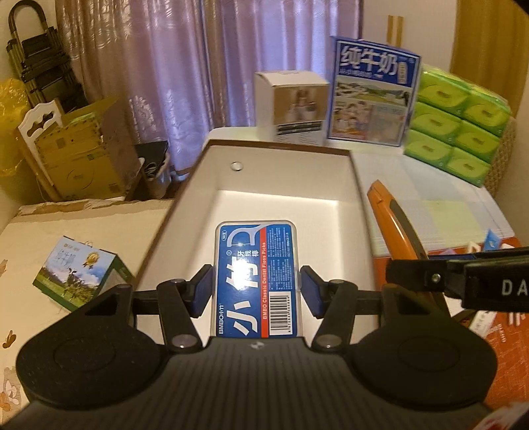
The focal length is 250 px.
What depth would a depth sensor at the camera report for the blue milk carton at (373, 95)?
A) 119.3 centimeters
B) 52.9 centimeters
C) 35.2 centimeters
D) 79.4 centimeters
B
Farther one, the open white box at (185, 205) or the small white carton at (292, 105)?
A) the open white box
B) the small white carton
B
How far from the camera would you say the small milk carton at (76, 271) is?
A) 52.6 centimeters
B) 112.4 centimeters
A
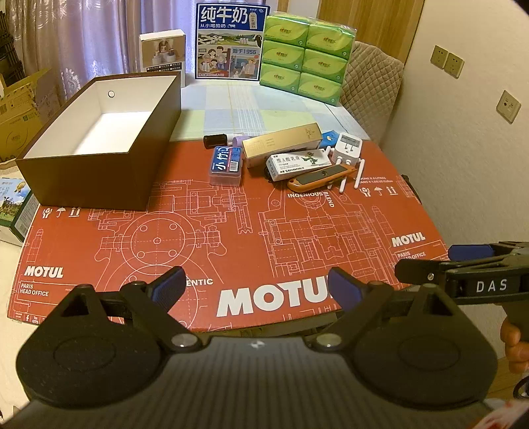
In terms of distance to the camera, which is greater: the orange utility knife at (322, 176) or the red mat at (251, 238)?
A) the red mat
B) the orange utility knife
B
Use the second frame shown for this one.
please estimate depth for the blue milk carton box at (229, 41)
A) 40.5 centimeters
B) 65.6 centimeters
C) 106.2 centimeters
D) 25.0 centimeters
B
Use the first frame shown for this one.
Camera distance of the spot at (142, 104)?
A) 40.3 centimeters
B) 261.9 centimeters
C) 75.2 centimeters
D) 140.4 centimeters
D
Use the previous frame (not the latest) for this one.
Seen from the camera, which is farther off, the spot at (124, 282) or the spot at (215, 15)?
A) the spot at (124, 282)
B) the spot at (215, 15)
B
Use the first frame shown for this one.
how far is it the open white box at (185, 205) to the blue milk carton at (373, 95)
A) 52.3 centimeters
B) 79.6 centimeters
A
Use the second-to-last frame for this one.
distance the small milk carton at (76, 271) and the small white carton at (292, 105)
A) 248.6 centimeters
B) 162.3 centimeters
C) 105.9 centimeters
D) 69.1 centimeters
D
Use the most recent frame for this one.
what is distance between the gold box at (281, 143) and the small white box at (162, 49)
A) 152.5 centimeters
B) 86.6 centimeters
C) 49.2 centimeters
C
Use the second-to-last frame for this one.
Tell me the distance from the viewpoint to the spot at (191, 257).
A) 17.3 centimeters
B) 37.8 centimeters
B
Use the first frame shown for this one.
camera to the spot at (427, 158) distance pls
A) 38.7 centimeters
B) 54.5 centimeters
B
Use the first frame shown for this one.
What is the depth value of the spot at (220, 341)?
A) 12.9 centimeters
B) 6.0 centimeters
B
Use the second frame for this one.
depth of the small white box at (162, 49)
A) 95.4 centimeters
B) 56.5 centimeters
B
